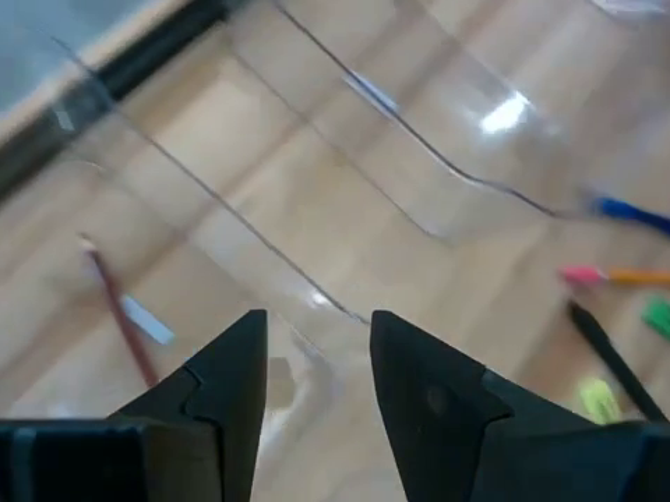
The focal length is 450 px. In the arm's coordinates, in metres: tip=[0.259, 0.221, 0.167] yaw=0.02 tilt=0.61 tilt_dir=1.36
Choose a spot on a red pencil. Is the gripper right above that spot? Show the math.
Red pencil: pixel (131, 332)
Where the gripper would land: (256, 354)
Error right in the picture ≈ -0.077 m
Error up in the picture ≈ 0.013 m
Picture right, in the arm's axes = (cos(yaw), sin(yaw)) = (cos(0.02), sin(0.02)) = (1.000, 0.020)
Picture up, in the arm's axes = (-sin(yaw), cos(yaw)) = (-0.020, 1.000)
Move = error right × picture right + error up × picture up = -0.077 × (1.000, 0.020) + 0.013 × (-0.020, 1.000) = (-0.077, 0.011) m
New position = tip + move = (0.259, 0.221) + (-0.077, 0.011) = (0.182, 0.232) m
Distance to move = √((-0.077)² + 0.011²) = 0.078 m
Lined up (within 0.02 m)? 0.078 ≥ 0.02, so no
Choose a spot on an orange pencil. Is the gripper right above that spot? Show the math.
Orange pencil: pixel (584, 276)
Where the gripper would land: (256, 354)
Error right in the picture ≈ 0.247 m
Error up in the picture ≈ 0.057 m
Picture right, in the arm's axes = (cos(yaw), sin(yaw)) = (cos(0.02), sin(0.02)) = (1.000, 0.020)
Picture up, in the arm's axes = (-sin(yaw), cos(yaw)) = (-0.020, 1.000)
Move = error right × picture right + error up × picture up = 0.247 × (1.000, 0.020) + 0.057 × (-0.020, 1.000) = (0.246, 0.062) m
New position = tip + move = (0.259, 0.221) + (0.246, 0.062) = (0.505, 0.283) m
Distance to move = √(0.246² + 0.062²) = 0.254 m
Lined up (within 0.02 m)? 0.254 ≥ 0.02, so no
